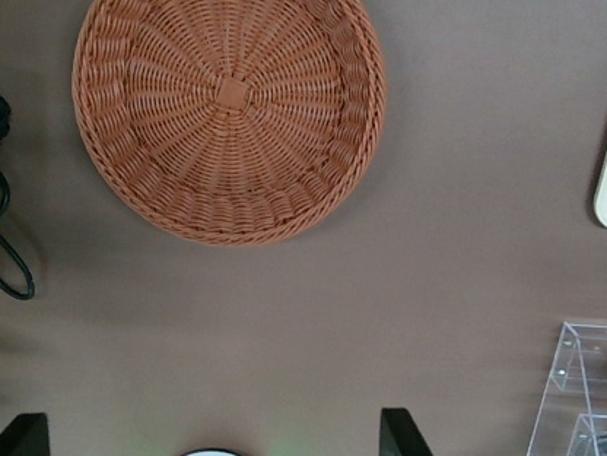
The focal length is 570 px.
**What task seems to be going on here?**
The task isn't clear from this photo, though the open gripper is above a surface with a few objects on it and may be about to pick something up or put something down.

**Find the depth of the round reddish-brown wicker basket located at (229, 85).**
563 millimeters

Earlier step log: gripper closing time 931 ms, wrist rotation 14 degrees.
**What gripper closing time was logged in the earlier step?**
The logged gripper closing time was 931 ms.

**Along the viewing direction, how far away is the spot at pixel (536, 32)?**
565 millimeters

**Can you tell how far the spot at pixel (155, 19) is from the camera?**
539 millimeters

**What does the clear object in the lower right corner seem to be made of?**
It seems to be made of clear plastic, such as acrylic.

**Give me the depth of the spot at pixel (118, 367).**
688 millimeters

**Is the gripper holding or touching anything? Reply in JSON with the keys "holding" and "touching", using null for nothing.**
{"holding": null, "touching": null}

